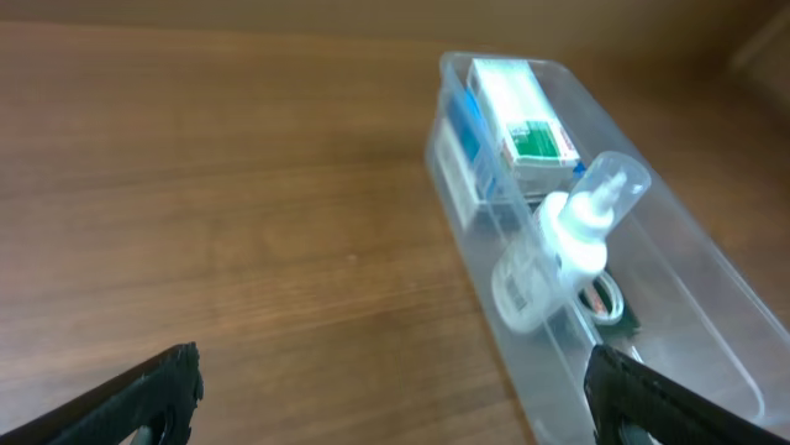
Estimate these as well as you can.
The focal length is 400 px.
How much left-right adjustment before the fingers are lined up with the bottle at (x=577, y=216)?
4.1 inches to the right.

Tell me how much farther the gripper must advance to line up with the bottle at (x=577, y=216).
5.4 inches.

